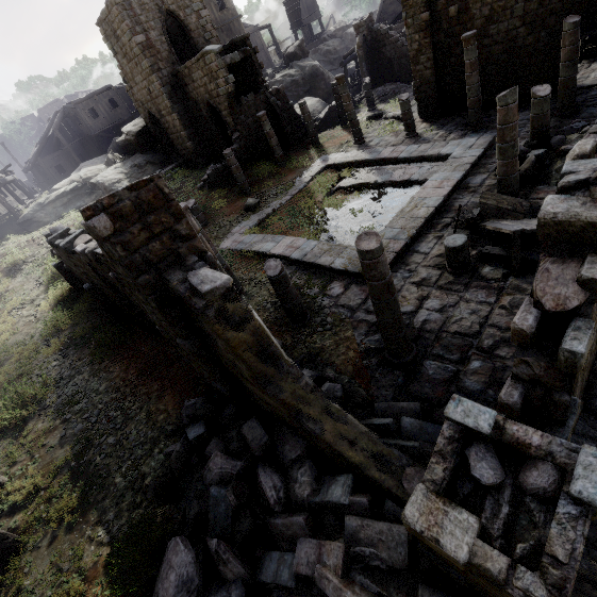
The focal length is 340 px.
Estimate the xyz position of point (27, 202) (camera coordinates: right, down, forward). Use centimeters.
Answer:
(-2352, -831, 2907)

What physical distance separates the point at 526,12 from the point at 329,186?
36.3 ft

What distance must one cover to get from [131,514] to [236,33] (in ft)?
143

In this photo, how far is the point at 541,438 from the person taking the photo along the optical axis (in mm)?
3345

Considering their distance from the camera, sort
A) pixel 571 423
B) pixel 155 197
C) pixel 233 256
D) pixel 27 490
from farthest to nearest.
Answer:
pixel 233 256 → pixel 27 490 → pixel 155 197 → pixel 571 423

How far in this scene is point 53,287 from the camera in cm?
1751

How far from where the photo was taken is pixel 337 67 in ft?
159

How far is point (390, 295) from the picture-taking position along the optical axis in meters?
6.81

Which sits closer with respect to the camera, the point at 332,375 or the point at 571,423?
the point at 571,423

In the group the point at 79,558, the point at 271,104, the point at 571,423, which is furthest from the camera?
the point at 271,104

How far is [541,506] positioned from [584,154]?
4.36 metres

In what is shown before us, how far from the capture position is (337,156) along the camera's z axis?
20.0 m

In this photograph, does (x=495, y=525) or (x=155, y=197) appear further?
(x=155, y=197)

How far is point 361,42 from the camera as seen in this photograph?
28.3m

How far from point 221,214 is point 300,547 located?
55.8ft

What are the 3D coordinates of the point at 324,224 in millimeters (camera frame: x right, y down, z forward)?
(1158, -3389, 15466)

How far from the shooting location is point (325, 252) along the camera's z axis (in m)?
12.5

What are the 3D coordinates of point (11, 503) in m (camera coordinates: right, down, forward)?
(-7.03, 5.02, 8.24)

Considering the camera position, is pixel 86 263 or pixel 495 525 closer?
pixel 495 525

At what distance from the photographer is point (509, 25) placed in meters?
15.6

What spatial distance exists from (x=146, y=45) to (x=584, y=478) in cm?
2857

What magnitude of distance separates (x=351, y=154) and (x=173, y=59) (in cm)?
1448

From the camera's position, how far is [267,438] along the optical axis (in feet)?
21.0
